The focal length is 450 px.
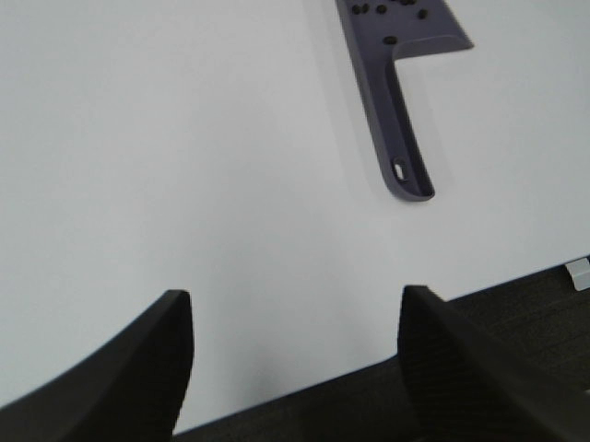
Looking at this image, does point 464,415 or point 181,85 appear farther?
point 181,85

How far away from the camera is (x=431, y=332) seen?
0.097m

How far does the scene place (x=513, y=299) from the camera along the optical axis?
99.0 centimetres

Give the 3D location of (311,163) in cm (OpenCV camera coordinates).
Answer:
(1.4, -2.9, 34.9)

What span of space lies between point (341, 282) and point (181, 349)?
0.220m

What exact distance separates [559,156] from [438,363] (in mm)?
332

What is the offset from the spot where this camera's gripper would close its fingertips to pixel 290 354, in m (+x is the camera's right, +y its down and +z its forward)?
(-0.002, 0.069, 0.179)

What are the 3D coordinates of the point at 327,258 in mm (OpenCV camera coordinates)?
(24, 41, 324)

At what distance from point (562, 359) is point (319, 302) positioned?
0.880 meters

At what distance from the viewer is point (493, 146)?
36.3cm

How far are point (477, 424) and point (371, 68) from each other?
34.0cm

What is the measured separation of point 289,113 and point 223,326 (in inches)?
6.69

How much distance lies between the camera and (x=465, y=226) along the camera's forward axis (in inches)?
13.31

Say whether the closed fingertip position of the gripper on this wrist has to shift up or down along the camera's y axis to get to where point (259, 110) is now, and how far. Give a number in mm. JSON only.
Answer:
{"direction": "up", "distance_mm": 104}

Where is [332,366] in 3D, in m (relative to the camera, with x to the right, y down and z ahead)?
(0.025, 0.108, 0.298)

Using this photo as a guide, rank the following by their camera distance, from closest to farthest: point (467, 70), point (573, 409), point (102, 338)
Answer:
point (573, 409) → point (102, 338) → point (467, 70)

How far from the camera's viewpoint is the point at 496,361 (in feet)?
0.270

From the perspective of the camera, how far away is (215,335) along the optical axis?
0.301 metres

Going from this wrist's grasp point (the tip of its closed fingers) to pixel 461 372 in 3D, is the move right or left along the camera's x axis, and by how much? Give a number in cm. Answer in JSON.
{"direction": "right", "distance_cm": 3.1}

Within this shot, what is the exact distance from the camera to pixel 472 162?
0.356 metres

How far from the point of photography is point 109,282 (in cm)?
31.1

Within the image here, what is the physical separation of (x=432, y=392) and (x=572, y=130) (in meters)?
0.352

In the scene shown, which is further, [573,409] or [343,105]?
[343,105]

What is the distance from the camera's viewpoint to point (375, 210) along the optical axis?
0.339 m

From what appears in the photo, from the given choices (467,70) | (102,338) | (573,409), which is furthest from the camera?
(467,70)

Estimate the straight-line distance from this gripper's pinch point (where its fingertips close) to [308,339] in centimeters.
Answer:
19.2

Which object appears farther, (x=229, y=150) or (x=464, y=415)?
(x=229, y=150)
